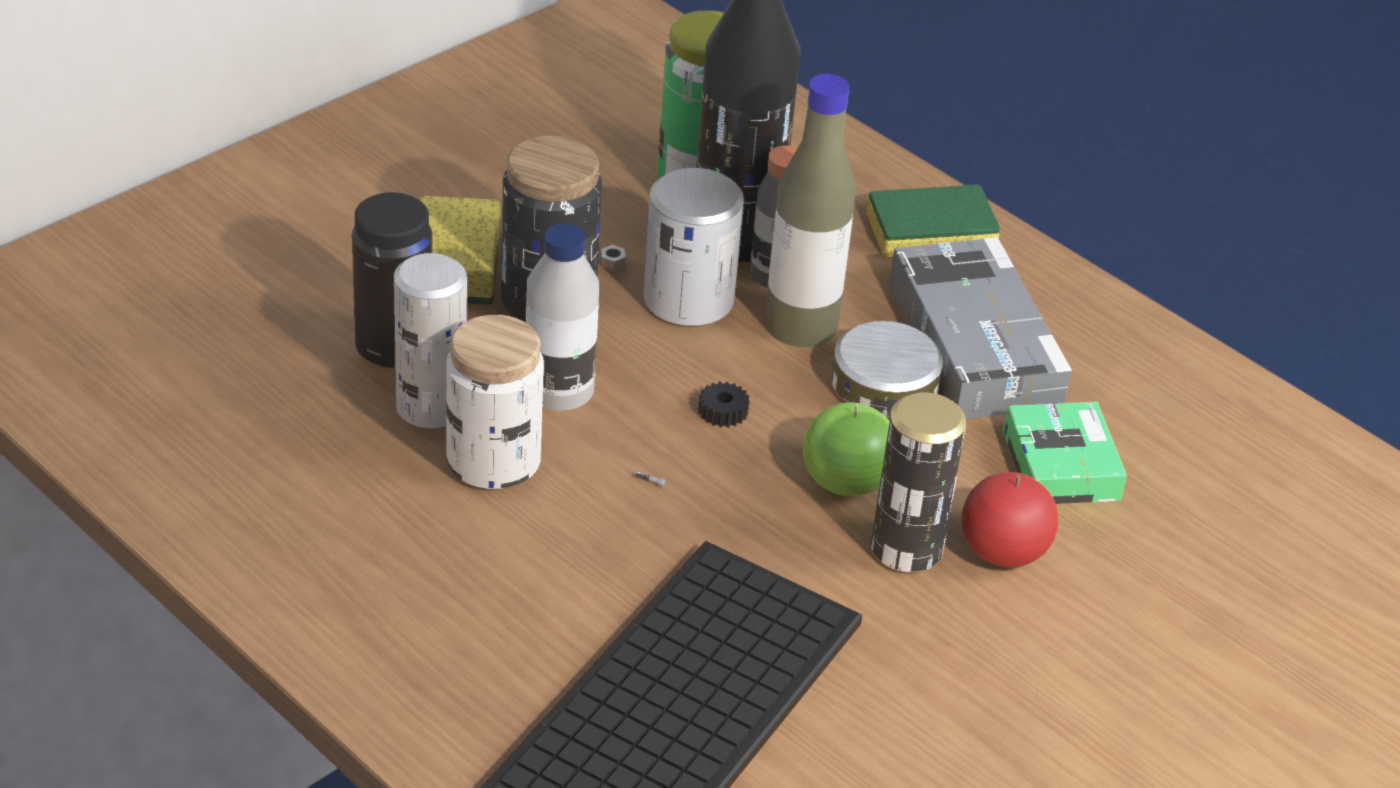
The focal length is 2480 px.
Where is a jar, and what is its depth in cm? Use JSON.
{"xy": [544, 202], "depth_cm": 191.1}
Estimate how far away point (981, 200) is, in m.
2.121
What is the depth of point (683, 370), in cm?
196.2
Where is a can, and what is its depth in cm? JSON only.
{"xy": [426, 334], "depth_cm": 182.3}
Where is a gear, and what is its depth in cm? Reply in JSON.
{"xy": [723, 404], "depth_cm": 191.2}
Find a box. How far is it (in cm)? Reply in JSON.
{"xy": [1066, 451], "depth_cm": 187.7}
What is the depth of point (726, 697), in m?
1.677
